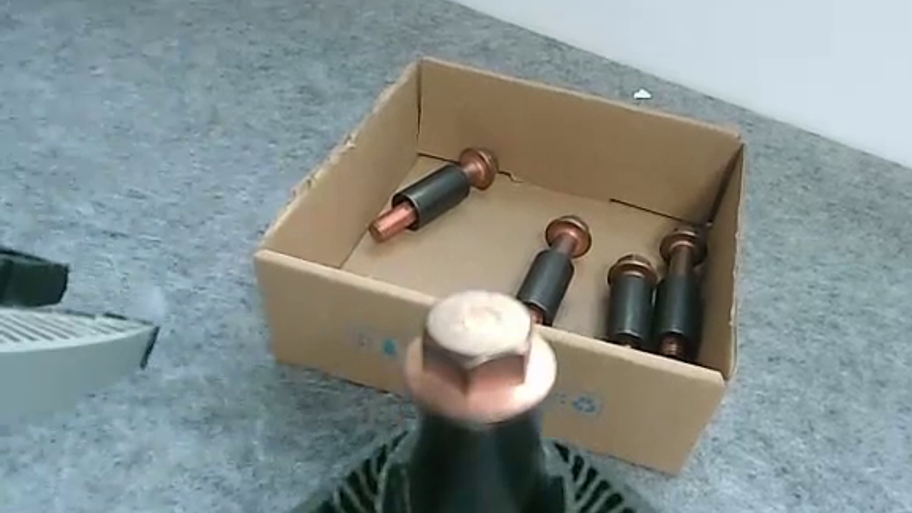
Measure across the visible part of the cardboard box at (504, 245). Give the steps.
True size ≈ 15.8 cm
Opposite edges: (298, 187), (732, 311)
Apparent size = √((732 − 298)² + (311 − 187)²) = 451 px
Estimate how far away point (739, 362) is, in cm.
28.8
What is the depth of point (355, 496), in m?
0.101
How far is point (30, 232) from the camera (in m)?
0.293
